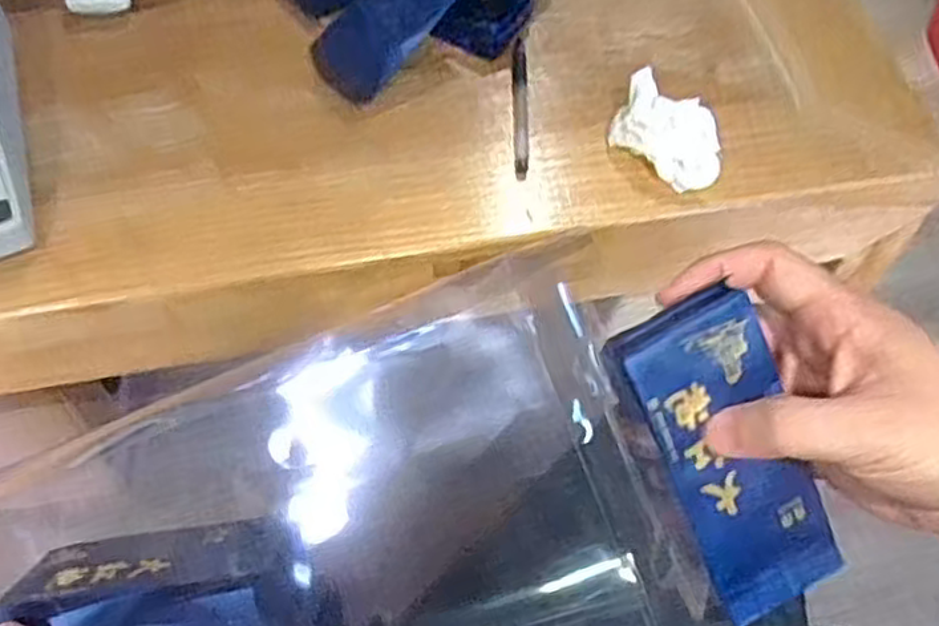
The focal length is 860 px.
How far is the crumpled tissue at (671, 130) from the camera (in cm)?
59.9
